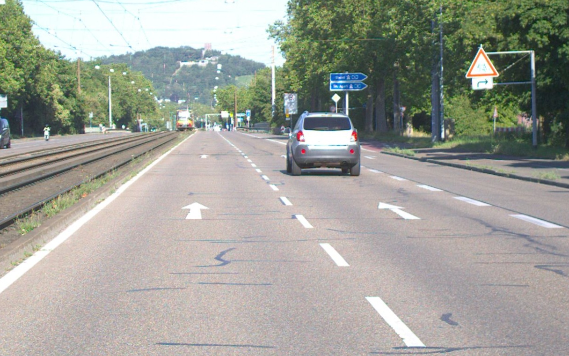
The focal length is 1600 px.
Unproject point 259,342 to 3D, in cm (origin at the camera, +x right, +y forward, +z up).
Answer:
(-17, 1104, -112)

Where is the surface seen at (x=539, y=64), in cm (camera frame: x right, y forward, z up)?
(942, 5957, 415)

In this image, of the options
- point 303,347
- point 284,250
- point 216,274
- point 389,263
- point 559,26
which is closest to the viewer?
point 303,347

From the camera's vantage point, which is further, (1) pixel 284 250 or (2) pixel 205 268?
(1) pixel 284 250

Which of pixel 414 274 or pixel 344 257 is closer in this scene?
pixel 414 274

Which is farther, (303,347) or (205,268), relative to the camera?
(205,268)

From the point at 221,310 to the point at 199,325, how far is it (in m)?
0.99

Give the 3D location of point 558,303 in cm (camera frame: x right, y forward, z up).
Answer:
(226, 1338, -103)

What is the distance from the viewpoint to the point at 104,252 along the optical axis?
59.5 ft

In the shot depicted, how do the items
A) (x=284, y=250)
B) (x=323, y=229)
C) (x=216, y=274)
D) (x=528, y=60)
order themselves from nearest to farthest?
(x=216, y=274) → (x=284, y=250) → (x=323, y=229) → (x=528, y=60)

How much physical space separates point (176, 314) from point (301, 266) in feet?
13.8

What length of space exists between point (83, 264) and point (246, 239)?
3917 millimetres

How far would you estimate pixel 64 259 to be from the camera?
56.7 feet

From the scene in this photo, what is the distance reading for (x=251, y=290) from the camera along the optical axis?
47.0 ft

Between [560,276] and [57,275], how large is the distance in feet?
16.0

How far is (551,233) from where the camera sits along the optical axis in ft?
70.7

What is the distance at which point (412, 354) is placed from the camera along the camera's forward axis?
10478 millimetres

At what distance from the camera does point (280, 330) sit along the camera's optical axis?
38.3 ft

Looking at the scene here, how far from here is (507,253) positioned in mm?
18249

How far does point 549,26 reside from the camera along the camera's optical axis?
1870 inches

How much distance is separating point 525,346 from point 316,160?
102ft

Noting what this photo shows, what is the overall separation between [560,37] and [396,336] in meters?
37.5

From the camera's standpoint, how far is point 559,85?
57.3 m
